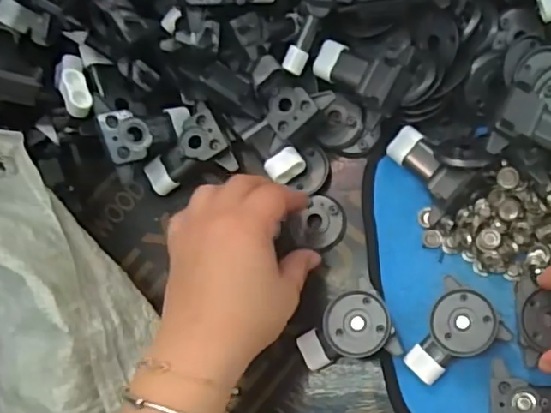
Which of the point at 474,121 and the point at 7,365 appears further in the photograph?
the point at 7,365

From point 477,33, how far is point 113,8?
8.97 inches

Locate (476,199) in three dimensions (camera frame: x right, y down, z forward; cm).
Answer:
(13.8, -0.5, 37.5)

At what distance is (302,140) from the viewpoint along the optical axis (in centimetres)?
42.3

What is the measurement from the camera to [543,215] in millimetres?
357

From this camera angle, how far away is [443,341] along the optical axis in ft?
1.107

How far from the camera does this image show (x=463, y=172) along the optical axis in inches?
14.42

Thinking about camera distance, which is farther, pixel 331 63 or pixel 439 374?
pixel 331 63

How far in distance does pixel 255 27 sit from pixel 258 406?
250mm

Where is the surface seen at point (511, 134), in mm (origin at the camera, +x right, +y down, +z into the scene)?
(146, -44, 341)

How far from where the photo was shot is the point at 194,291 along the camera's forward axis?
12.80 inches

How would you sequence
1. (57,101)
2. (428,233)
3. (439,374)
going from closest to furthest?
(439,374) < (428,233) < (57,101)

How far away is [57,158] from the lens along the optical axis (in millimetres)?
471

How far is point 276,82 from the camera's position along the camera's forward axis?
428mm

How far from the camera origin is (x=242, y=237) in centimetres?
32.9

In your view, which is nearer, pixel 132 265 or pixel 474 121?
pixel 474 121

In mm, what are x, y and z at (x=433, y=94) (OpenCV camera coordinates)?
(107, -73, 385)

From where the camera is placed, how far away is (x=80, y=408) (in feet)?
1.212

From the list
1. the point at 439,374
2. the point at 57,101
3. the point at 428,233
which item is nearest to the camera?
the point at 439,374

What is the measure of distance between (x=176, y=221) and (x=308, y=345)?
11.5 cm

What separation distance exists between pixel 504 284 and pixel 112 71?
0.314 meters

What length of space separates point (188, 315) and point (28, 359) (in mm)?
188

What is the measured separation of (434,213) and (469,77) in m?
0.092
